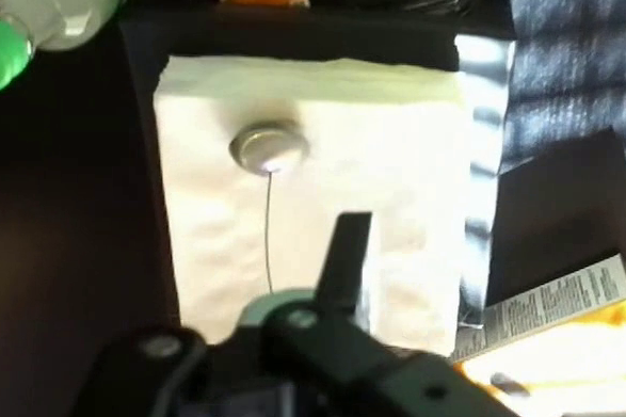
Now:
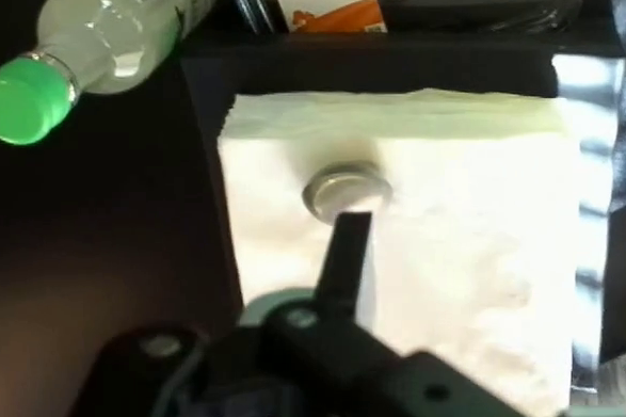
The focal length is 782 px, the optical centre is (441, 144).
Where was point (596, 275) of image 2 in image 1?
[485, 227]
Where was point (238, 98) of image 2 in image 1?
[171, 59]
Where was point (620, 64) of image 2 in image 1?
[511, 45]
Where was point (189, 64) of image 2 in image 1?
[126, 26]
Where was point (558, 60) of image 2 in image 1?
[459, 39]
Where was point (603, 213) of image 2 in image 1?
[493, 174]
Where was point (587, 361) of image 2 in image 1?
[474, 300]
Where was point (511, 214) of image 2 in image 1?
[413, 171]
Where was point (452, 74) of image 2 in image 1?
[367, 47]
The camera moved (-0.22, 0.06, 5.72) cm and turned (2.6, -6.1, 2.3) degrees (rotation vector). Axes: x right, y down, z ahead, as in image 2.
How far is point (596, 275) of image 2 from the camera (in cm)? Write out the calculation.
In image 1: (485, 227)
Lens distortion: small
With the camera's turn undone = (485, 227) rotated by (-2.6, 6.1, -2.3) degrees = (574, 261)
Disparity in x = 574 - 596 = -22 px
Pixels from centre = 574 - 441 = 133 px
Depth = (focal length * move right - pixels from centre * move ahead) / disparity = (782 * (-0.22) - 133 * 5.72) / (-22) = (-172.04 - 760.76) / (-22) = -932.8 / (-22) = 42.4 cm
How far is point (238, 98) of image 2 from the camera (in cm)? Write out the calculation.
In image 1: (171, 59)
Lens distortion: small
With the camera's turn undone = (171, 59) rotated by (-2.6, 6.1, -2.3) degrees = (260, 106)
Disparity in x = 260 - 238 = 22 px
Pixels from centre = 260 - 441 = -181 px
Depth = (focal length * move right - pixels from centre * move ahead) / disparity = (782 * (-0.22) - (-181) * 5.72) / 22 = (-172.04 - (-1035.32)) / 22 = 863.28 / 22 = 39.2 cm
